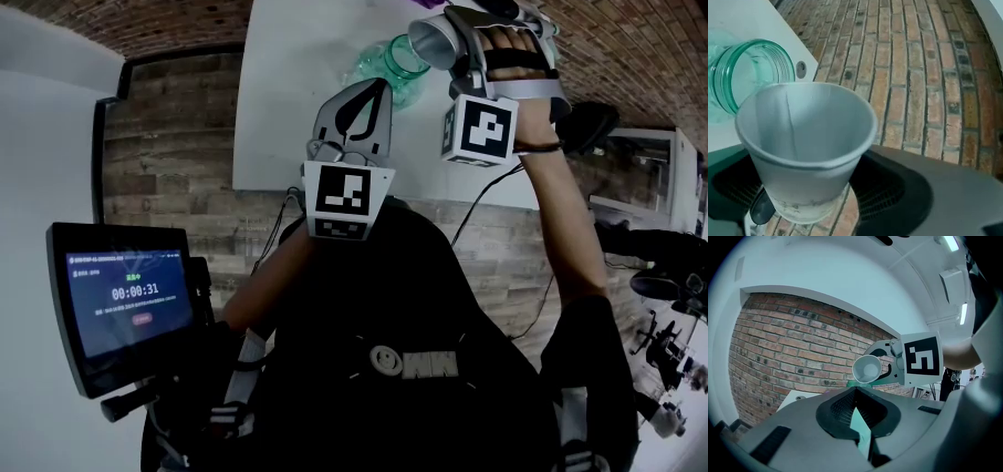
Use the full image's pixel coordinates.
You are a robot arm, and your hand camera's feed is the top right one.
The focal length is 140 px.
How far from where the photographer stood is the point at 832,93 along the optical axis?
0.10 meters

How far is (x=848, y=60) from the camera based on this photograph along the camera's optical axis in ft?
1.77

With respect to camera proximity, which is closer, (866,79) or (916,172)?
(916,172)

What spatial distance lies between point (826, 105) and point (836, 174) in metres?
0.05

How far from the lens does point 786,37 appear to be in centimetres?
35.0

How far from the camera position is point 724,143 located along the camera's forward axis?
23.8 cm

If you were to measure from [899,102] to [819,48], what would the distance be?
0.43 meters

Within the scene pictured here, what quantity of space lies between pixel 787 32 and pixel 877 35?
0.38 m

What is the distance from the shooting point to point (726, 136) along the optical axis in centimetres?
24.2

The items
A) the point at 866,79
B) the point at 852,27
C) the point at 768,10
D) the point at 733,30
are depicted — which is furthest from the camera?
the point at 852,27

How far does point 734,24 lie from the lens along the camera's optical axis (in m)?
0.18

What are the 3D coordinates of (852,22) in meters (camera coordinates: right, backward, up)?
(0.015, -0.595, 0.460)

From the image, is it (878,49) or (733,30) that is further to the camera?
(878,49)

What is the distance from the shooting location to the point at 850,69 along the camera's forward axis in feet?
1.72

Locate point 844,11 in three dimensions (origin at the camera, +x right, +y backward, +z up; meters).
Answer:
(-0.023, -0.635, 0.577)

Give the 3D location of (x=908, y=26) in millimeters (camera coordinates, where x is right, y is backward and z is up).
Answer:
(250, -522, 359)

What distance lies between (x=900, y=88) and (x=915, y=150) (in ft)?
0.62

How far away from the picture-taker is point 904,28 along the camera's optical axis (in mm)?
524

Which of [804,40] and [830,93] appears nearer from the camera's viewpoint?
[830,93]

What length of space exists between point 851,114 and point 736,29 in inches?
12.96

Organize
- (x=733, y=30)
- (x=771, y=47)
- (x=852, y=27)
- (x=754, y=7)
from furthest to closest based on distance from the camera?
(x=852, y=27) > (x=754, y=7) > (x=733, y=30) > (x=771, y=47)

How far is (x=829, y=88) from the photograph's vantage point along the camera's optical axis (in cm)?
9.6
